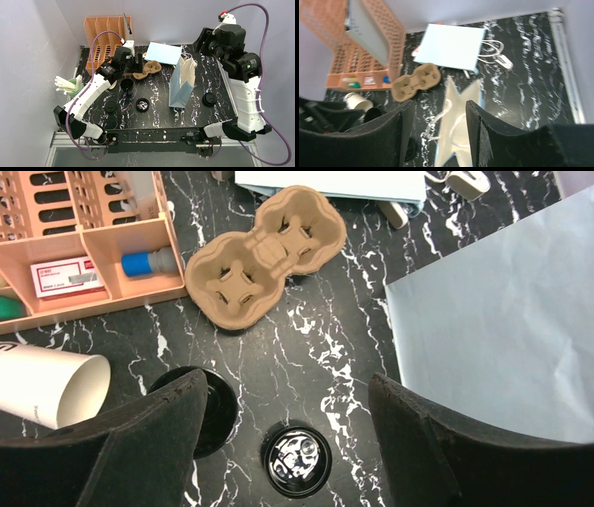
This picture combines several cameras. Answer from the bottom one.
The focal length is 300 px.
I need to move sideways to line up with the white cup at (52, 384), and the move is 22.6 cm to the left.
The remaining forward travel before the fingers are even with the white cup at (52, 384) is 6.9 cm.
For alignment with the brown carrier at (266, 259), the direction of travel is left.
Projected onto the approach axis, the distance from the fingertips to the dark cup at (213, 408) comes to 5.9 cm.
Measured against the claw, the dark cup at (213, 408) lies left.
